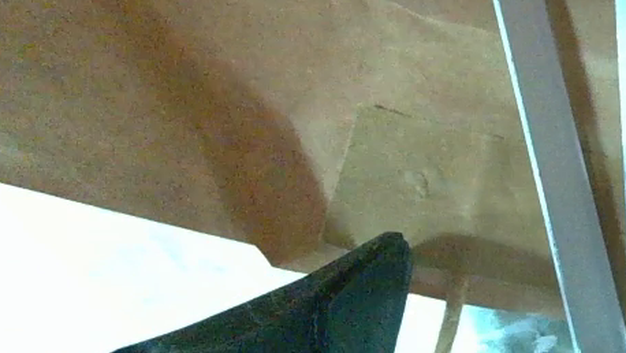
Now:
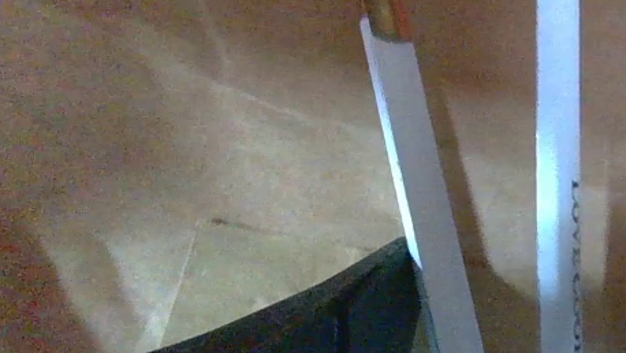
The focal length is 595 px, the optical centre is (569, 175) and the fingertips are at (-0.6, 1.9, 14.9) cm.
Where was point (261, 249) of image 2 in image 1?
[409, 133]
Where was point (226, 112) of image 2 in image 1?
[379, 19]
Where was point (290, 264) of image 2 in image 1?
[432, 146]
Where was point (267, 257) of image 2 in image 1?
[413, 139]
